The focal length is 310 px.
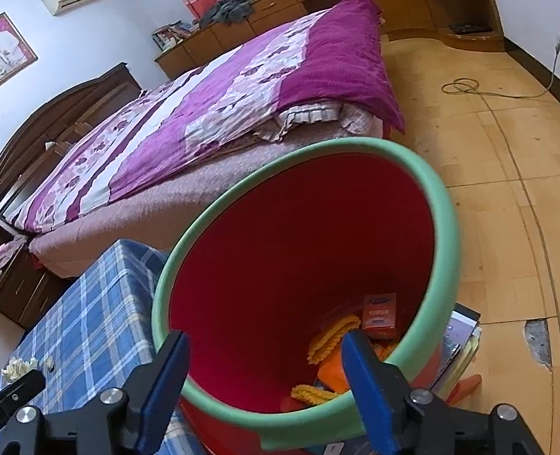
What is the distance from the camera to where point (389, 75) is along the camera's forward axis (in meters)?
1.759

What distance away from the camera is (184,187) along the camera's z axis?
0.766 metres

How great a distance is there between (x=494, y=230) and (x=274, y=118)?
69.2 centimetres

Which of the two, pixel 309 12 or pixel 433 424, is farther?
pixel 309 12

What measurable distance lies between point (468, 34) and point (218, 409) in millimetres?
2444

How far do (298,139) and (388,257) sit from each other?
1.139 feet

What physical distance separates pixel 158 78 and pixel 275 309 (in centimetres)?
344.9

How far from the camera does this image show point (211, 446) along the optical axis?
216 millimetres

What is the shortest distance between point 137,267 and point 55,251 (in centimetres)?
123.4

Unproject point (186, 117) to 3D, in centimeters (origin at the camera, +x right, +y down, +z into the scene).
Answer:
(-33.3, -40.3, 104.8)

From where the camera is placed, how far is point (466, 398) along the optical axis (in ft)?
1.694

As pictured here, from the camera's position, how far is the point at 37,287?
4.675ft

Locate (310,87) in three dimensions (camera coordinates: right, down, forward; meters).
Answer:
(0.062, -0.272, 0.564)

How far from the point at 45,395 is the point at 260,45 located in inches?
67.16

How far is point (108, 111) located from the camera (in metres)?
2.329

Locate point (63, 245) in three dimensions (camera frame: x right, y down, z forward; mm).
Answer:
(-982, 61, 1179)

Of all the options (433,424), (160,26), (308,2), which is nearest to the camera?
(433,424)

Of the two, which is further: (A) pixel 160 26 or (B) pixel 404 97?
(A) pixel 160 26

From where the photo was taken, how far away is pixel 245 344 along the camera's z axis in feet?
1.067

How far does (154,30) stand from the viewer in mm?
2977

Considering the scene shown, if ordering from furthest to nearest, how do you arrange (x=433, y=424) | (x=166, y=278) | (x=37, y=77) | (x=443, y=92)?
(x=37, y=77)
(x=443, y=92)
(x=166, y=278)
(x=433, y=424)

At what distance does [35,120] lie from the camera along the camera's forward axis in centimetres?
174.2

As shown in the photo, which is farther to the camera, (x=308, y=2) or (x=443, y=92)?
(x=308, y=2)
